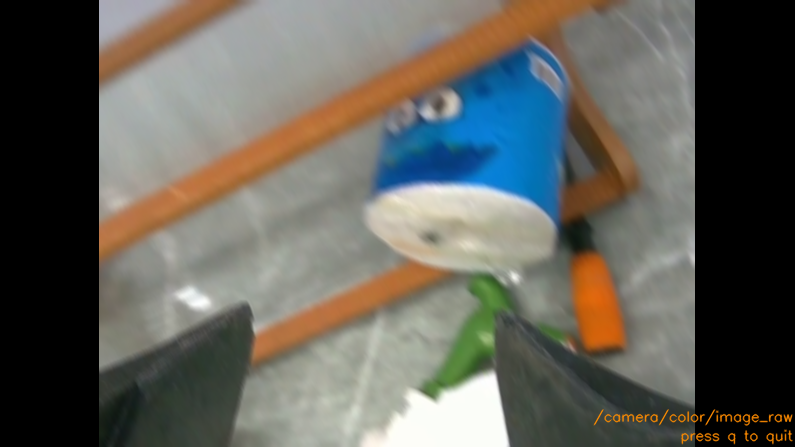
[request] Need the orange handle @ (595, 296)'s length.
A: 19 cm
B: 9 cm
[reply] B
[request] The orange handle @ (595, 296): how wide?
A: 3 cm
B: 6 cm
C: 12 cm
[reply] A
